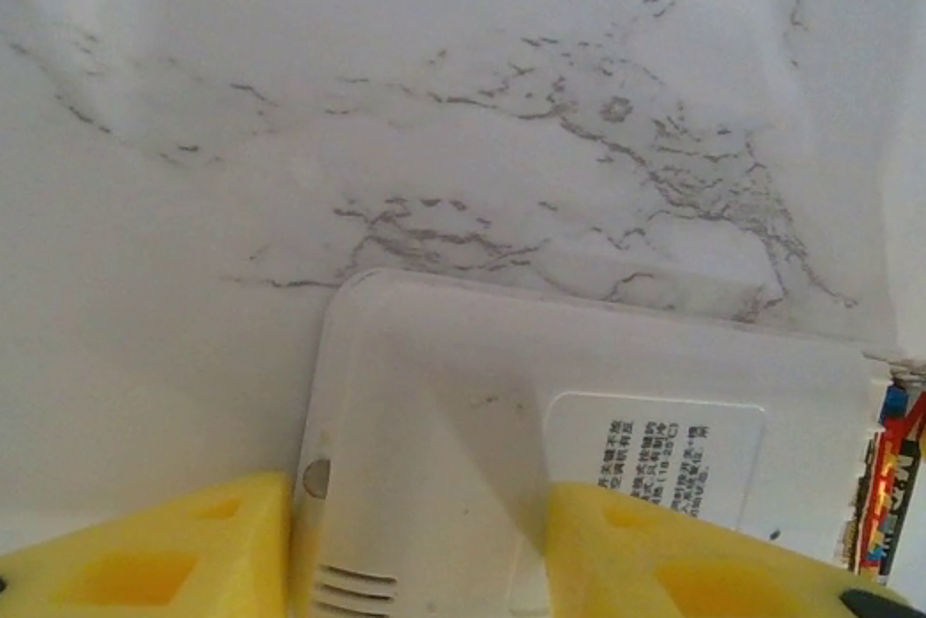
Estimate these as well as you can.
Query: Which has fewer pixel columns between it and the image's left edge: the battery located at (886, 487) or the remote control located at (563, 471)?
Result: the remote control
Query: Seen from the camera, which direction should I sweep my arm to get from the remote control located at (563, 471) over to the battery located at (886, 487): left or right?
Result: right
